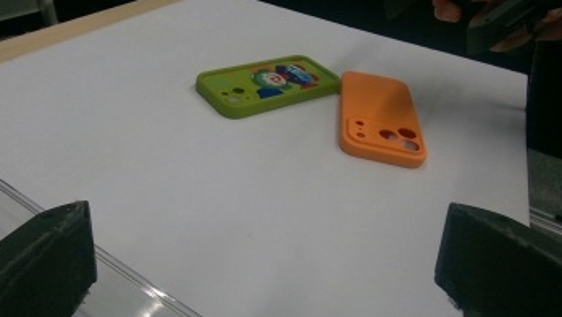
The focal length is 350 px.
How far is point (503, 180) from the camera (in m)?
0.308
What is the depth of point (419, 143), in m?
0.311
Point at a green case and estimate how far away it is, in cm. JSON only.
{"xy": [255, 88], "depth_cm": 35.9}
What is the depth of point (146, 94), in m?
0.349
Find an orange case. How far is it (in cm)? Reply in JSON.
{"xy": [380, 138], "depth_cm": 31.2}
